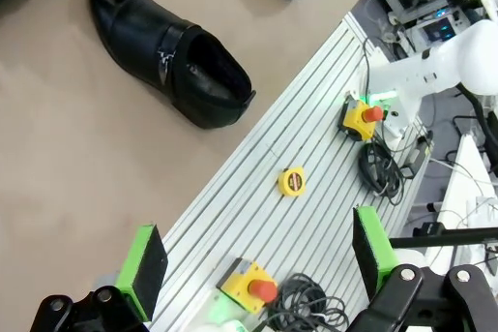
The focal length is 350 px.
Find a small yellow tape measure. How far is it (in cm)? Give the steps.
Pixel: (291, 182)
Opposite edges: (291, 168), (291, 196)
Size in the image = 196 - 168 = 28 px
Physical size ≈ 5.6 cm
Distance = focal length × physical size / size in the image = 350 × 5.6 / 28 = 70.0 cm
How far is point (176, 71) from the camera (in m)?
0.406
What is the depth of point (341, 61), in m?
0.923
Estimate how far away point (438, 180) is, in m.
2.502
